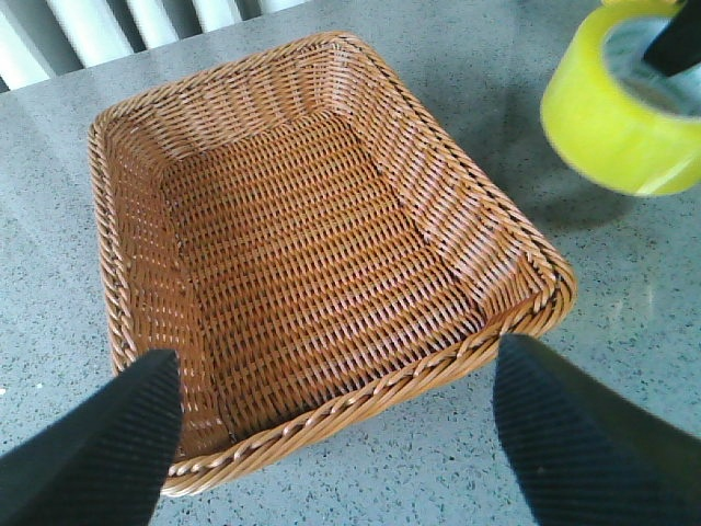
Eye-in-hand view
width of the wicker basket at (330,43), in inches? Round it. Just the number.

9

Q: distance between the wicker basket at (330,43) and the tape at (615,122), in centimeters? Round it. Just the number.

29

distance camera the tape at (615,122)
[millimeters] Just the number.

245

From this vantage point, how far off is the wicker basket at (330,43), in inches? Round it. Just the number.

19

